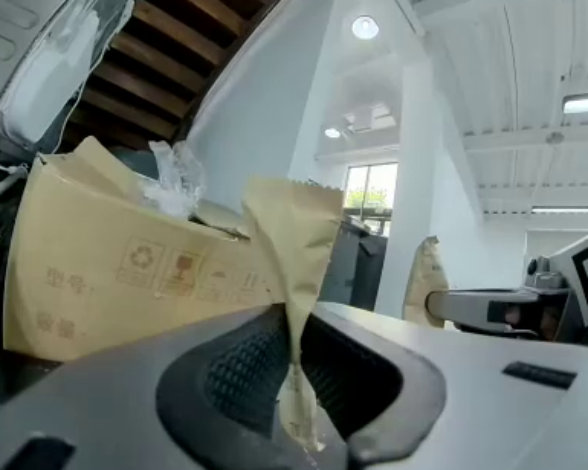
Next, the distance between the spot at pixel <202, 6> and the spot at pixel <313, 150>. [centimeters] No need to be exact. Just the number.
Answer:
127
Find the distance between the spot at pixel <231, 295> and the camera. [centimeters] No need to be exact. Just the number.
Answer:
39
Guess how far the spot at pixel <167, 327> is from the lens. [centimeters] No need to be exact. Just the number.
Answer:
34
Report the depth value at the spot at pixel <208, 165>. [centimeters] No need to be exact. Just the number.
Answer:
135
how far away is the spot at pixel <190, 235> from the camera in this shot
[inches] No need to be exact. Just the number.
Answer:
13
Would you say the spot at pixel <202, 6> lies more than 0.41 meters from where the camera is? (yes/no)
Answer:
yes
